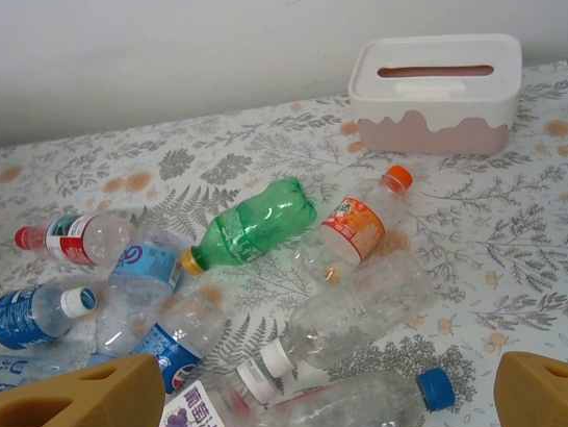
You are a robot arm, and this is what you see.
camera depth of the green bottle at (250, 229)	17.1 inches
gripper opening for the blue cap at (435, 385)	0.9 inches
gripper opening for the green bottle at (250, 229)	2.3 inches
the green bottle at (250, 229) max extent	6.2 inches
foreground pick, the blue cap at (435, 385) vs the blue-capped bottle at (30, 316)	The blue cap
